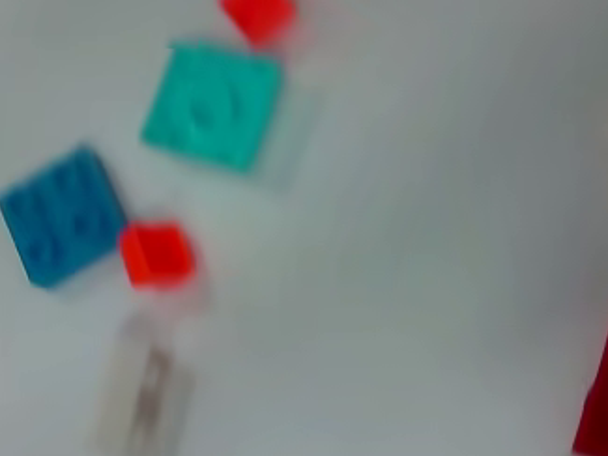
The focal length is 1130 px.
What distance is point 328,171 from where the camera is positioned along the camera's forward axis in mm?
309

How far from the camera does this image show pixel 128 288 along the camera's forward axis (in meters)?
0.317

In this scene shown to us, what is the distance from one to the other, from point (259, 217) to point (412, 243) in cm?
4.3

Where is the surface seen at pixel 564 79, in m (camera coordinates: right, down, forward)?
(0.066, -0.038, 0.297)

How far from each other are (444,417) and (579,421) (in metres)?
0.032

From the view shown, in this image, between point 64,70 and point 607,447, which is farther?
point 64,70

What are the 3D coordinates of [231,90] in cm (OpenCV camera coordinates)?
(-2.0, -3.8, 31.4)

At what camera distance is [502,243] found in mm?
290

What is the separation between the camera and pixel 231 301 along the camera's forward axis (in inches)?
12.09

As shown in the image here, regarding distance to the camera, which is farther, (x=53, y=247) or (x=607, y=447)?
(x=53, y=247)

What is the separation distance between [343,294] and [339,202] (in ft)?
0.083

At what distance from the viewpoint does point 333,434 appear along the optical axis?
0.290m

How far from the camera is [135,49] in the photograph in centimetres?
33.7

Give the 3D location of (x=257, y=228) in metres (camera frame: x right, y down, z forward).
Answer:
(-0.013, 0.000, 0.310)

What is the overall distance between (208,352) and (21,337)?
5.9 centimetres

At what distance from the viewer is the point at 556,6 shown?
0.994ft

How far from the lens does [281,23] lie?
319 millimetres

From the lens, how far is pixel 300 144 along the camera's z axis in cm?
31.3

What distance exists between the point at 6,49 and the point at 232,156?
9.1 cm

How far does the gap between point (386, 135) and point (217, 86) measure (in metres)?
0.049
